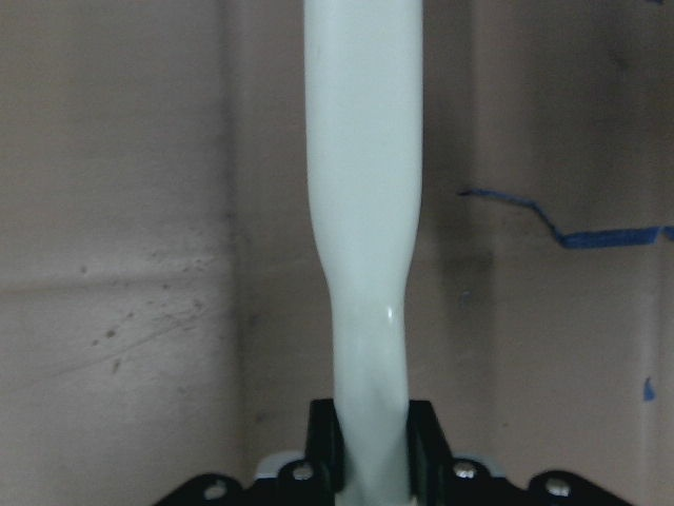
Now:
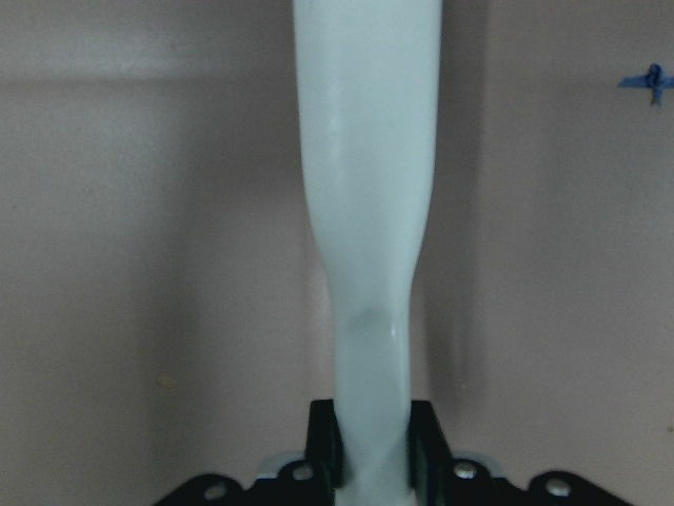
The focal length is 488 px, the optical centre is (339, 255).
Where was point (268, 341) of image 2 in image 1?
out of view
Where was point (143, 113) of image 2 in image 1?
out of view
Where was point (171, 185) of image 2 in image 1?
out of view
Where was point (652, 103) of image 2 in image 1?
out of view
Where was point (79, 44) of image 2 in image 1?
out of view
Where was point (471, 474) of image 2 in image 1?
on the gripper
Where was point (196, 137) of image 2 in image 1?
out of view
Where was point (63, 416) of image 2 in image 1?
out of view
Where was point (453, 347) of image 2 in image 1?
out of view
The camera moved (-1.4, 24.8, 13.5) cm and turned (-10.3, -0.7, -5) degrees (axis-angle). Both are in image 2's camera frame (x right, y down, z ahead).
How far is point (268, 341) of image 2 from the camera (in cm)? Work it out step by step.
Match in image 1: out of view, so can't triangulate
Depth ≈ 24.3 cm
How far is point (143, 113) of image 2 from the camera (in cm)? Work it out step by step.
Match in image 1: out of view, so can't triangulate
Depth ≈ 21.6 cm
